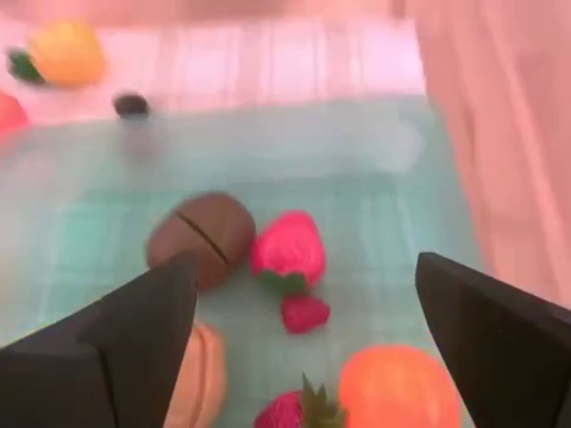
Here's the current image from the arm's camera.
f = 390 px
Question: If I exchange the positions of the orange pumpkin seen at [399, 392] and the strawberry seen at [287, 250], which way does the orange pumpkin seen at [399, 392] travel in this photo, right or left?
Answer: left

Question: If y counts upward from the bottom of the image, does min(y of the orange pumpkin seen at [399, 392], y of the strawberry seen at [287, 250]) equal the y of the orange pumpkin seen at [399, 392]?
Answer: yes

Question: To get the orange pumpkin seen at [399, 392] sliding away from the strawberry seen at [287, 250], which side of it do I hit, right or left, camera view?
Answer: left

